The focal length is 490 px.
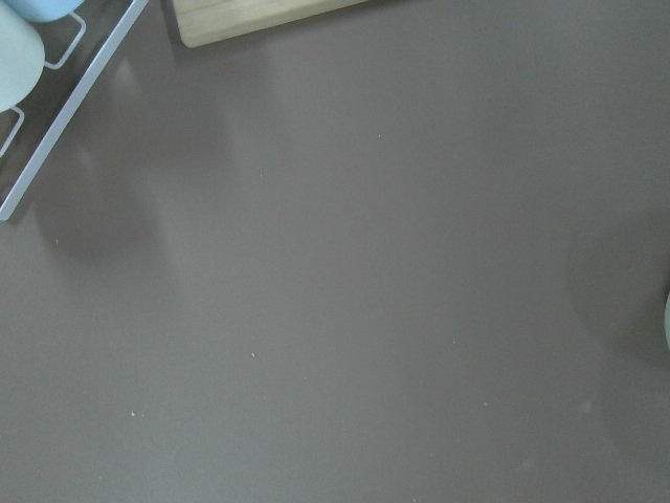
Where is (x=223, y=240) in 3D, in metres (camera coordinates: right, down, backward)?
(-0.091, -0.011, -0.394)

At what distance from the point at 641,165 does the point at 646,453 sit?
22.5 cm

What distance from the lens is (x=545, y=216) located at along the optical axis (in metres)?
0.38

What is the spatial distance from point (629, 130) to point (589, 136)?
3.1 centimetres

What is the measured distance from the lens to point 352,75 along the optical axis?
1.282ft

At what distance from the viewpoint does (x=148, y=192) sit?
39.7cm

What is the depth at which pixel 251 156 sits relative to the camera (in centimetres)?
39.4

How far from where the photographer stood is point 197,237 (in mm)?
395

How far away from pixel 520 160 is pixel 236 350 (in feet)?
0.89

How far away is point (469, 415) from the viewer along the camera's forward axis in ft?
1.26

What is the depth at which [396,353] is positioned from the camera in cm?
38.7

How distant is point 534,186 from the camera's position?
0.38 meters

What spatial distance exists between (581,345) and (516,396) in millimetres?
65

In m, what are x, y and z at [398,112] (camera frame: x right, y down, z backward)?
(0.050, -0.113, -0.389)

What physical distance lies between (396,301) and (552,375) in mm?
135

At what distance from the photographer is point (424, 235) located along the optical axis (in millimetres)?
388

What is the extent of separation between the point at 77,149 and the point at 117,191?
0.159ft

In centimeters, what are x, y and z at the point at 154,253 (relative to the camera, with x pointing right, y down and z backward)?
(-14.7, -0.1, -39.7)
